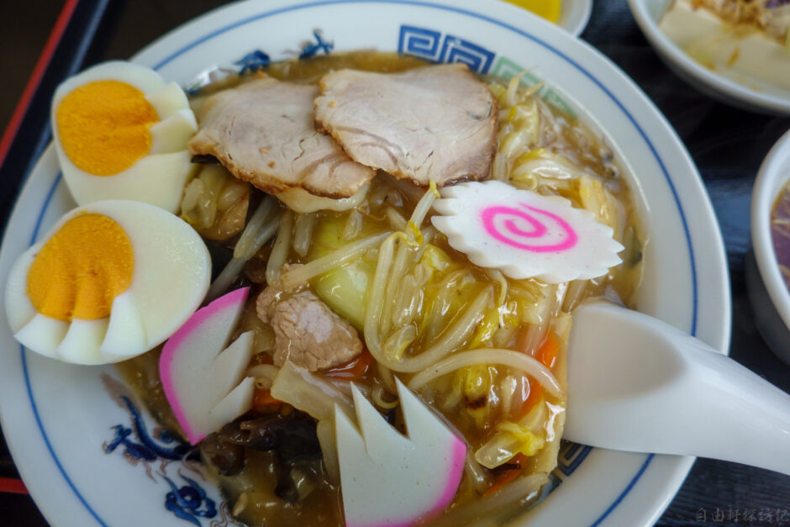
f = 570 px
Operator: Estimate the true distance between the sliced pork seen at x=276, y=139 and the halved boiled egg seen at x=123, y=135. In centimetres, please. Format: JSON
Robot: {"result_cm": 4.4}
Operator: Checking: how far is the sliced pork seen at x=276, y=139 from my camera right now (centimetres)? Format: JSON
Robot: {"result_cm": 16.0}
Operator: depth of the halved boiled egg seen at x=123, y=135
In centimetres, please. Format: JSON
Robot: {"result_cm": 16.1}
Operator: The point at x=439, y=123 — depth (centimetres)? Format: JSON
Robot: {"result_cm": 16.4}
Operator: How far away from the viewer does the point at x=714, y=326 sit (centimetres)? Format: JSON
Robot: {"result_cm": 14.1}
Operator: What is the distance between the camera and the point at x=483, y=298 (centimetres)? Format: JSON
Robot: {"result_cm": 14.5}
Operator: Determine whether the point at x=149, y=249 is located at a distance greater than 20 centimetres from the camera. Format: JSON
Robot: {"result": false}
